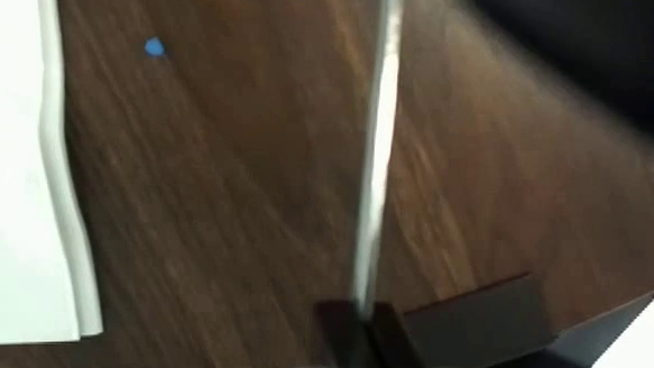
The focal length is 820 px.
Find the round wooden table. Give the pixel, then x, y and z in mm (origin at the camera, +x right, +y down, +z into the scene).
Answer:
(221,222), at (-32, 11, 245)

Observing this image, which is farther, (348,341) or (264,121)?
(264,121)

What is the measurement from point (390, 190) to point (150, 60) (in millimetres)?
79

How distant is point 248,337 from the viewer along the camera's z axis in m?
0.256

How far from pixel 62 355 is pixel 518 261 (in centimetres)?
14.5

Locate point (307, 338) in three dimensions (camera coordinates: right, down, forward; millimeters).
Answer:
(-6, 49, 259)

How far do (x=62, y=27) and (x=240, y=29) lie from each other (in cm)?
4.9

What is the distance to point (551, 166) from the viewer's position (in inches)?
9.96

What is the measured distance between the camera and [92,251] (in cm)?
24.2

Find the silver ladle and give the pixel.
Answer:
(377, 132)

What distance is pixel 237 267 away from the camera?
0.249 meters

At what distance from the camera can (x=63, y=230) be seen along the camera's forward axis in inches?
9.21

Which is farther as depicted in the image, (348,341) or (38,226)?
(38,226)

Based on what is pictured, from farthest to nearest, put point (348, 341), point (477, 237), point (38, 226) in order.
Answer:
point (477, 237)
point (38, 226)
point (348, 341)

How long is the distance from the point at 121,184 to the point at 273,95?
2.01 inches

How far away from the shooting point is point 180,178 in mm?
240

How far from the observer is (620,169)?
25.6 centimetres

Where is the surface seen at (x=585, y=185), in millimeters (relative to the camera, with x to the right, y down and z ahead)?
(74, 1, 256)

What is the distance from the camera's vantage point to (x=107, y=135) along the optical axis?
233 mm
